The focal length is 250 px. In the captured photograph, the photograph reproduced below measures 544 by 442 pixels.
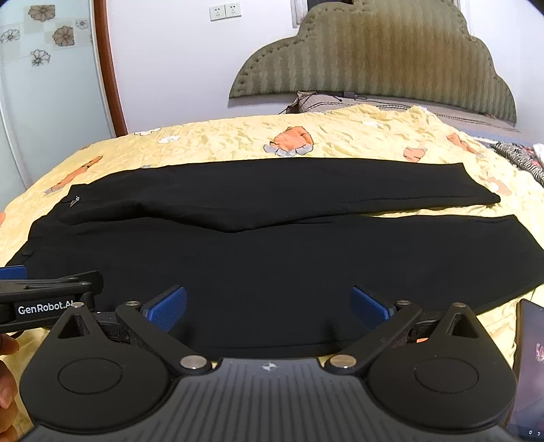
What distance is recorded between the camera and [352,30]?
3.286ft

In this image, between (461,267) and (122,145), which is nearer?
(461,267)

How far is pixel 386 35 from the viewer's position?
3.256ft

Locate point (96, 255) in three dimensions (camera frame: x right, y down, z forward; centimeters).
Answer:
(-21.3, 3.3, 25.9)

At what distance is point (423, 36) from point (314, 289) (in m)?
1.623

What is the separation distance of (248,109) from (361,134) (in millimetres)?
984

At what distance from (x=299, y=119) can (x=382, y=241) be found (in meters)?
0.549

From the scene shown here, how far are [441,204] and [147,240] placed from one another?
38.5cm

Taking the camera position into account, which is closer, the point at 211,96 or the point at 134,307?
the point at 134,307

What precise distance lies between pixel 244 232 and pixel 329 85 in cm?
126.9

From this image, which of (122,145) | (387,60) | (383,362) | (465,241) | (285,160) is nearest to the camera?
(383,362)

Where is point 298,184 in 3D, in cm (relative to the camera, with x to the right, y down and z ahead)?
(3.8, -6.1, 35.1)

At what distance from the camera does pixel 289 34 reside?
1079 millimetres

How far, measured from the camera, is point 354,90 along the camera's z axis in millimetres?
1220

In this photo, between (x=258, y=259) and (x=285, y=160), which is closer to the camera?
(x=258, y=259)

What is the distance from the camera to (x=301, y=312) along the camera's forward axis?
18.8 cm

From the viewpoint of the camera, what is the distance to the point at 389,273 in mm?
218

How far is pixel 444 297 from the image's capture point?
18.7 centimetres

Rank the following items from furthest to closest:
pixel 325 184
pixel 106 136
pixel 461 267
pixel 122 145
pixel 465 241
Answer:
pixel 106 136 → pixel 122 145 → pixel 325 184 → pixel 465 241 → pixel 461 267

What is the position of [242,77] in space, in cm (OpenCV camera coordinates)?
(-14.9, -82.1, 120.0)

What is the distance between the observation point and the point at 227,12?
99.2 centimetres

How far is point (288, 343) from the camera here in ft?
0.532

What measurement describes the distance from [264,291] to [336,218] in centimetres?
13.1
